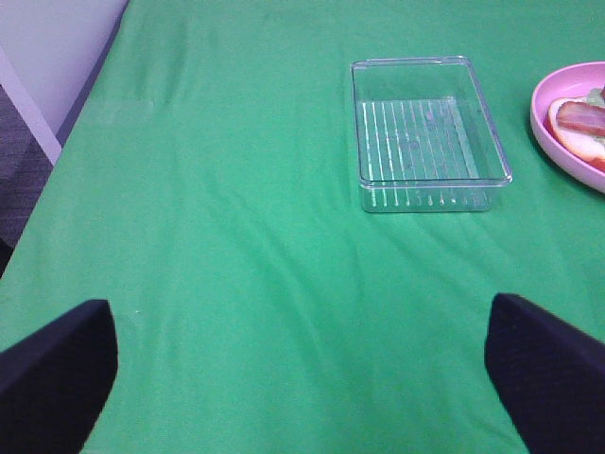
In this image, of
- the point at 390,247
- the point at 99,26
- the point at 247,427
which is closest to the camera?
the point at 247,427

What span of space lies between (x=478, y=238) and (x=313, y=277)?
0.157m

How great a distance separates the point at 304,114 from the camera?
55.4cm

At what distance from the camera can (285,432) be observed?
33.1 centimetres

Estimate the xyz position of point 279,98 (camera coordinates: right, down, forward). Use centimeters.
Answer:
(-2.6, -13.2, 57.4)

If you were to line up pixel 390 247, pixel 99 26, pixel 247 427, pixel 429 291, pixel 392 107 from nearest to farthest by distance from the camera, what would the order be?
pixel 247 427
pixel 429 291
pixel 390 247
pixel 392 107
pixel 99 26

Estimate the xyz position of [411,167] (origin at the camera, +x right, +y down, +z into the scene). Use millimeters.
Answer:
(116, -40, 489)

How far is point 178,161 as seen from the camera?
0.511 m

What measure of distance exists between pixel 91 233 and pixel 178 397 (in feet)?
0.627

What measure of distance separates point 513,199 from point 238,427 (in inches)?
12.78

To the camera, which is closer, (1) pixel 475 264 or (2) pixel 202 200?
(1) pixel 475 264

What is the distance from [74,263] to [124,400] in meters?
0.145

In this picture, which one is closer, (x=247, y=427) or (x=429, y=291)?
(x=247, y=427)

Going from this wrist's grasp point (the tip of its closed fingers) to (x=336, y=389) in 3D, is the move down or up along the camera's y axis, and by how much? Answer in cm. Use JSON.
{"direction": "down", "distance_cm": 10.4}

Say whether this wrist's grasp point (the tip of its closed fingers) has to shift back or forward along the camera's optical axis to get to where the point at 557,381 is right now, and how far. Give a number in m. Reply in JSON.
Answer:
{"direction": "back", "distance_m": 0.027}

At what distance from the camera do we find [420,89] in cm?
55.6

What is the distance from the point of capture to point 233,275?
41.5 centimetres

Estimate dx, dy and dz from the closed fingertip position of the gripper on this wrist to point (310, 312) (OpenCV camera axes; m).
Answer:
(0.008, 0.057, 0.268)

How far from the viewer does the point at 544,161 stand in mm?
487

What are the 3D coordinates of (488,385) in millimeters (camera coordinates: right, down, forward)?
(138, 132, 346)

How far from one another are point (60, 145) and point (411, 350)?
511 mm

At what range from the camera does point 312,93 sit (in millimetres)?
580

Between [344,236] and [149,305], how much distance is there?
0.183m

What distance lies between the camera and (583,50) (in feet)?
2.002

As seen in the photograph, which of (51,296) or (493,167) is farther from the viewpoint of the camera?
(493,167)

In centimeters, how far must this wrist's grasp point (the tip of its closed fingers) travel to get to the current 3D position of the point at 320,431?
24.6

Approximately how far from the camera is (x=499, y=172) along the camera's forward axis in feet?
1.400
